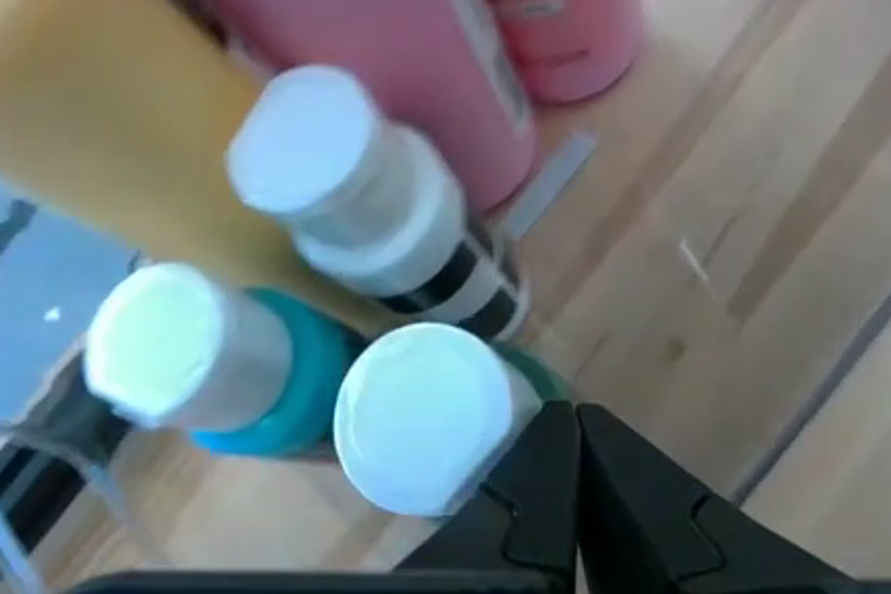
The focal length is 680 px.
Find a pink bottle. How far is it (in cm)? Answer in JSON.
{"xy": [381, 13], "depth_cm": 12.9}
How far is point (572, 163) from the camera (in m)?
0.21
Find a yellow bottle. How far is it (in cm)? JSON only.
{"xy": [25, 57], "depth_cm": 9.1}
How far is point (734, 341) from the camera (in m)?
0.18
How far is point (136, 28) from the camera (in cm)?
10.2
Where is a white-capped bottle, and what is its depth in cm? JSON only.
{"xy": [331, 167], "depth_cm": 11.0}
